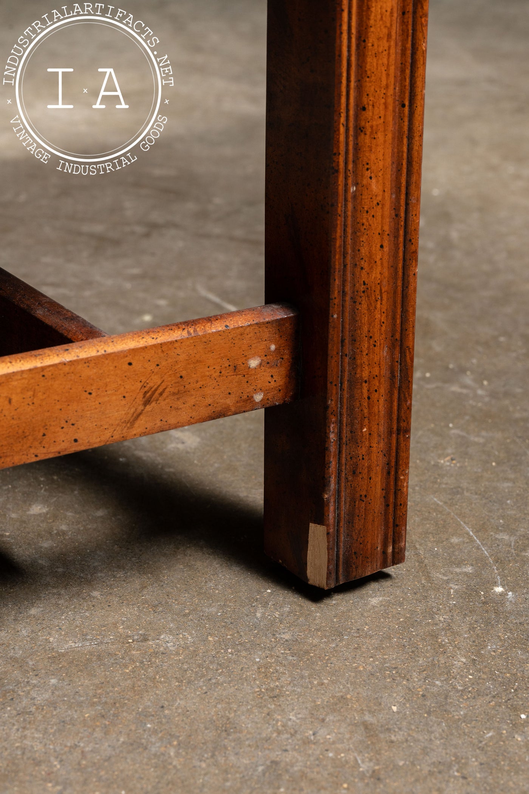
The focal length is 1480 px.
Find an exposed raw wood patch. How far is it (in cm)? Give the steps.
Location: (317, 556)
Edge pixels: (316, 524), (317, 586)
Span in pixels = sqrt((317 - 316)^2 + (586 - 524)^2) = 62 px
True span: about 2.4 cm
Distance from the camera = focal length * true span / span in pixels = 1480 * 2.4 / 62 = 57.3 cm
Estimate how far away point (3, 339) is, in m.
0.59
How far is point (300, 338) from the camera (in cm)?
55.2
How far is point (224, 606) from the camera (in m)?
0.57
